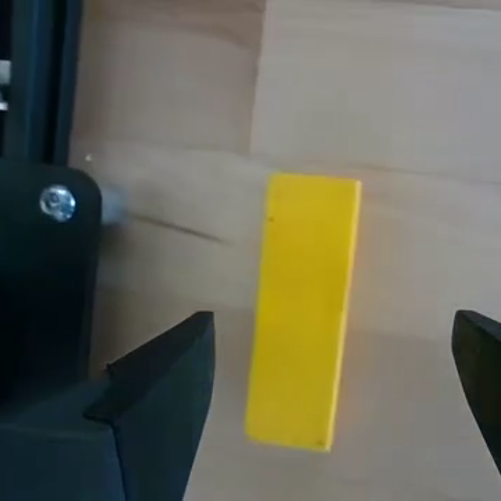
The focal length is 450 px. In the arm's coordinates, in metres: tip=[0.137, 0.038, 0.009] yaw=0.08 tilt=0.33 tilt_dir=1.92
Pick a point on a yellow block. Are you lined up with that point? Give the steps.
Yellow block: pixel (311, 224)
Where the gripper would land: (326, 318)
Offset right in the picture ~ -0.004 m
Offset up in the picture ~ 0.027 m
Picture right, in the arm's axes = (cos(yaw), sin(yaw)) = (cos(0.08), sin(0.08)) = (0.997, 0.080)
Picture up, in the arm's axes = (-sin(yaw), cos(yaw)) = (-0.080, 0.997)
Move = offset right * picture right + offset up * picture up = -0.004 * (0.997, 0.080) + 0.027 * (-0.080, 0.997) = (-0.006, 0.027) m
Target = tip + move = (0.137, 0.038) + (-0.006, 0.027) = (0.131, 0.065) m
Length of the move = sqrt((-0.006)**2 + 0.027**2) = 0.028 m
Lined up (within 0.02 m)? 0.028 >= 0.02, so no
